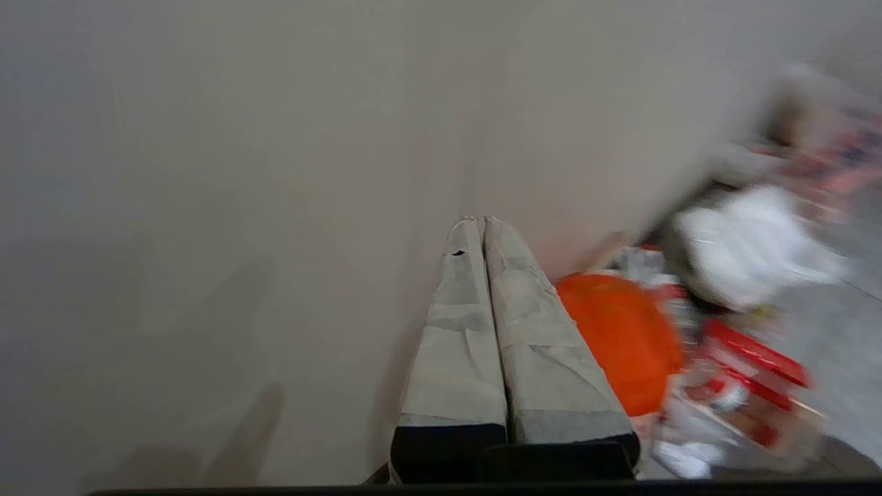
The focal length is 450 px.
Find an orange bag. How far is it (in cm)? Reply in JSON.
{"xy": [629, 335], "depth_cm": 54.3}
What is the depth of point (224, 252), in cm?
26.7
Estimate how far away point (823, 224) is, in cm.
105.0
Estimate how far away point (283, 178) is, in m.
0.263
